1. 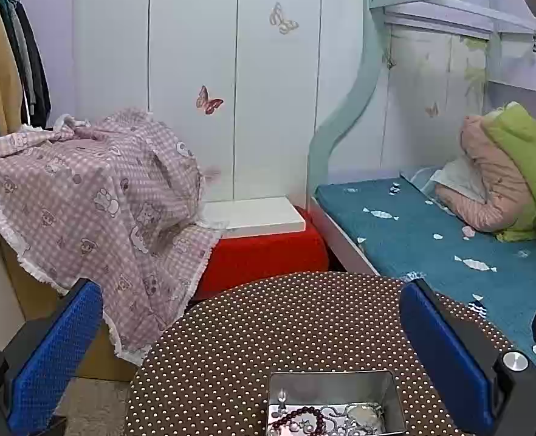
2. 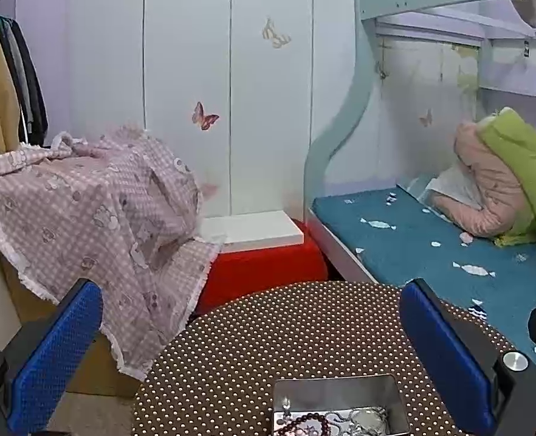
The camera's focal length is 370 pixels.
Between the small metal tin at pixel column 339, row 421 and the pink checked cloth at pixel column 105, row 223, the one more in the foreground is the small metal tin.
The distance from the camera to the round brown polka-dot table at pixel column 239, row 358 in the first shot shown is 506 mm.
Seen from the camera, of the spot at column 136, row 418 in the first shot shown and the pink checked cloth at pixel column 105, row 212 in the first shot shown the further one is the pink checked cloth at pixel column 105, row 212 in the first shot shown.
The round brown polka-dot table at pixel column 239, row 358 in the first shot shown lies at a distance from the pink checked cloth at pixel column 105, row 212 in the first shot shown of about 618 mm.
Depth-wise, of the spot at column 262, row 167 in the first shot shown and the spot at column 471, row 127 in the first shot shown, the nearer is the spot at column 471, row 127 in the first shot shown.
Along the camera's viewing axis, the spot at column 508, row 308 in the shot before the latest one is 968 mm out.
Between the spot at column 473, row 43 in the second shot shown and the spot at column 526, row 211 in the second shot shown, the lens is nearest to the spot at column 526, row 211 in the second shot shown.
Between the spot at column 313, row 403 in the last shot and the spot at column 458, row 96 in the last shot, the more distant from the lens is the spot at column 458, row 96 in the last shot.
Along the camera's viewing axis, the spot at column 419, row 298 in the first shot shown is 102 mm out.
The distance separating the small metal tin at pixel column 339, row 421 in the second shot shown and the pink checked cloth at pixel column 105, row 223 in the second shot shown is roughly 780 mm.
